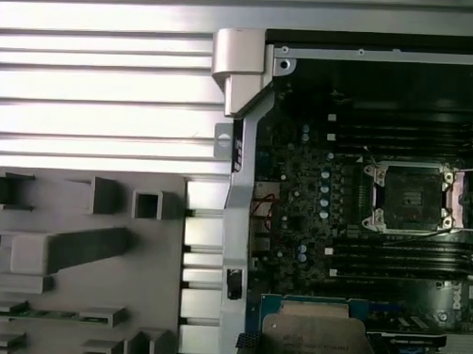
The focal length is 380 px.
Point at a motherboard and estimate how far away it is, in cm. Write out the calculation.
Position in the image: (414, 212)
Endpoints: (393, 344), (407, 112)
Span in pixels = sqrt((407 - 393)^2 + (344 - 112)^2) = 232 px
Physical span: about 22.8 cm
Depth = focal length * physical span / span in pixels = 380 * 22.8 / 232 = 37.3 cm
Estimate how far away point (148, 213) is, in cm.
38.6
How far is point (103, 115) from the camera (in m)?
0.42
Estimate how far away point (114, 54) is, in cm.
42.1
